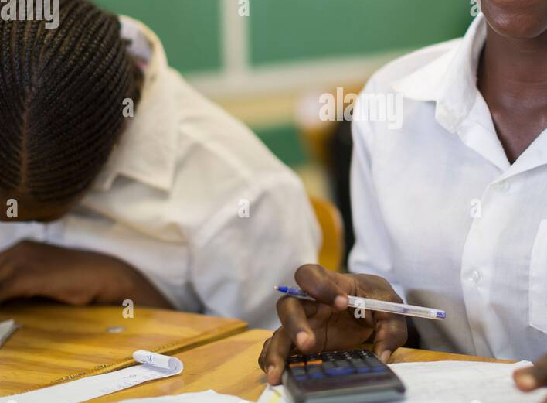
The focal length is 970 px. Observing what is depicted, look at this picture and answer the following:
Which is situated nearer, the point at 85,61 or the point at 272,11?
the point at 85,61

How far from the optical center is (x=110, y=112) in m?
1.29

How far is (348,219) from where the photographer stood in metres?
2.84

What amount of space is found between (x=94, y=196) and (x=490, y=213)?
0.58 metres

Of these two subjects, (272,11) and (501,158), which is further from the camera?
(272,11)

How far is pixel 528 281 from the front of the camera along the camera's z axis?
1.19 metres

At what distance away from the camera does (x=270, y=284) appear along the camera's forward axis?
148cm

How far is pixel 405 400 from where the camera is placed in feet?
3.03

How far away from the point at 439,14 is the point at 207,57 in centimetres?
155

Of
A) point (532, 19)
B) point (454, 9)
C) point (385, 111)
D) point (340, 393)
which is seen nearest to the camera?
point (340, 393)

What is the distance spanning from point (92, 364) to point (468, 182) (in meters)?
0.52

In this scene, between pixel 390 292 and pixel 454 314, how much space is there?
0.12 m

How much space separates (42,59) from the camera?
120cm

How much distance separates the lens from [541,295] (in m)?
1.18

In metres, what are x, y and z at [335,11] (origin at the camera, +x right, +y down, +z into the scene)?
(0.27, -0.82, 4.17)

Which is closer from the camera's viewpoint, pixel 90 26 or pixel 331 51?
pixel 90 26

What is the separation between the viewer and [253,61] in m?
3.84

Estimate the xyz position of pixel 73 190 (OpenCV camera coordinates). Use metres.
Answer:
(-0.26, -0.01, 1.29)

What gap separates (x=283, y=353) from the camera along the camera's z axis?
105 cm

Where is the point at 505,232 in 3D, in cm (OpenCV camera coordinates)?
(29, 4, 119)

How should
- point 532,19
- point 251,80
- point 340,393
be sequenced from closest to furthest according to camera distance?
point 340,393
point 532,19
point 251,80

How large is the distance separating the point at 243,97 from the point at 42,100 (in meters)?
2.64

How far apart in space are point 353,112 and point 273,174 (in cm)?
16
